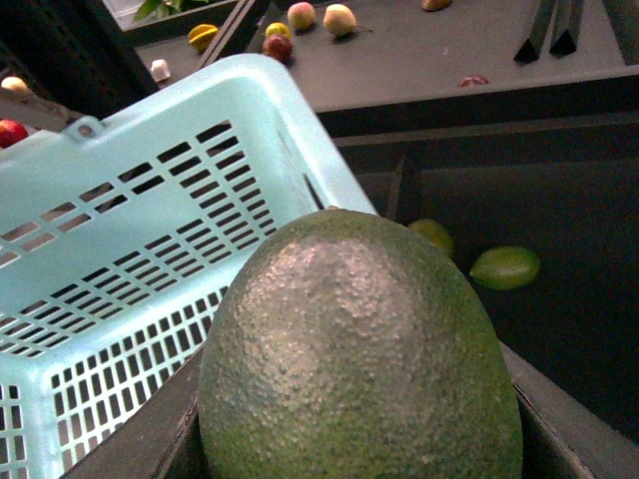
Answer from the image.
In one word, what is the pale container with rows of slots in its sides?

Basket

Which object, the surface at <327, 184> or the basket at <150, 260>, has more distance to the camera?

The basket at <150, 260>.

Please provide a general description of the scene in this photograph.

A large, dark green, rounded object is held close to the camera, beside a pale plastic container with slotted sides. Behind them are dark surfaces and compartments, with two smaller green items lying in one of them. Several small objects resembling fruit, in colours such as red and yellow, are scattered towards the top and left.

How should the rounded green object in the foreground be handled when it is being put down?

It should be held gently but securely and lowered slowly, so that it is neither squeezed nor dropped.

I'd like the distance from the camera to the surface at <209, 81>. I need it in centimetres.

25.0 cm.

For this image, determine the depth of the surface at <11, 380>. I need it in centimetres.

35.7 cm.

